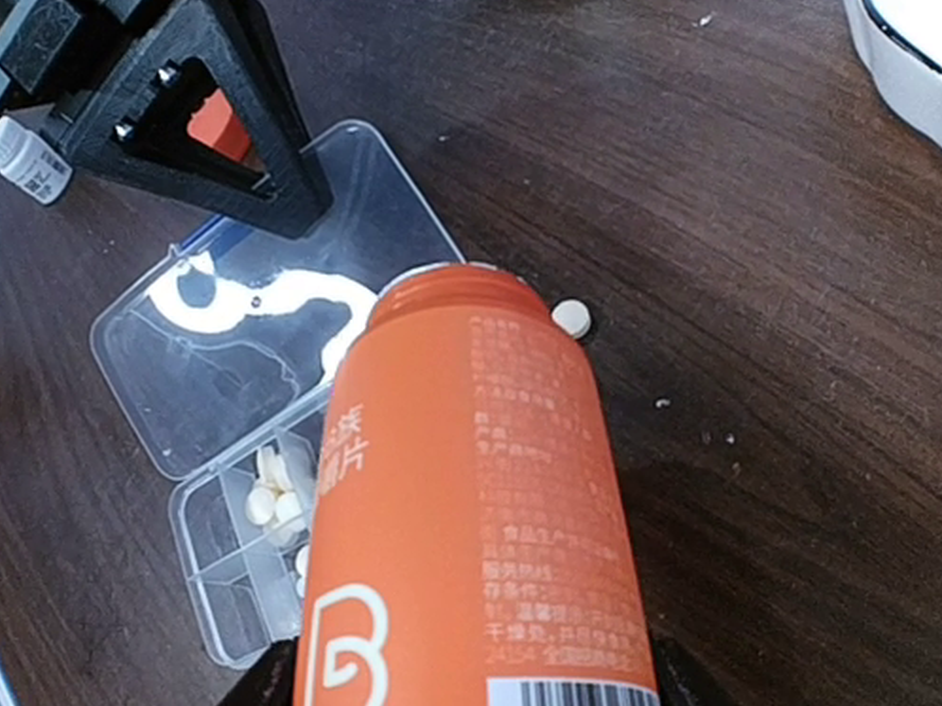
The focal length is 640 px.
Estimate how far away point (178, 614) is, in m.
0.20
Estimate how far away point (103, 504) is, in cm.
23.1
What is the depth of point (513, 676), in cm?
6.2
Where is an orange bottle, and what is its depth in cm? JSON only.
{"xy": [475, 657], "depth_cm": 6.3}
